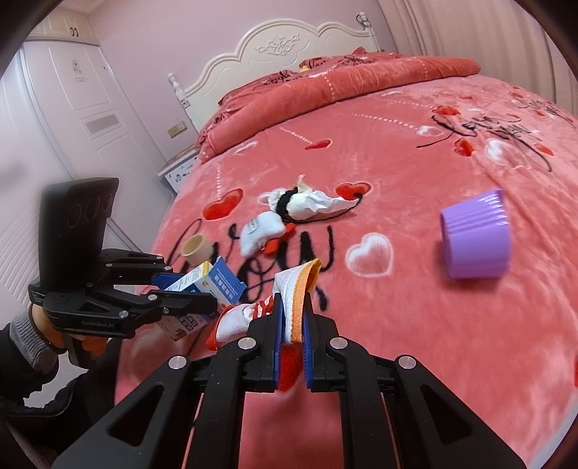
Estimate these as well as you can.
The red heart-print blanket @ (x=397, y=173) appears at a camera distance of 268 millimeters.
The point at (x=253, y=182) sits 415 millimeters from the camera.
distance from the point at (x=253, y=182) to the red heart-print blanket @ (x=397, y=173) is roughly 262 millimeters
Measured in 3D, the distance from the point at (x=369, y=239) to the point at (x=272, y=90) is 745 millimeters.
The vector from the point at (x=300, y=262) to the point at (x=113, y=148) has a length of 1533 millimeters.
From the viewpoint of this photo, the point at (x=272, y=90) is 677 millimeters away.
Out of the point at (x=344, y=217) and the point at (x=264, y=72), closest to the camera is the point at (x=344, y=217).
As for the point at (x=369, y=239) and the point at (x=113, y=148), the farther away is the point at (x=113, y=148).
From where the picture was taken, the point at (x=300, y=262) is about 225 millimeters away.
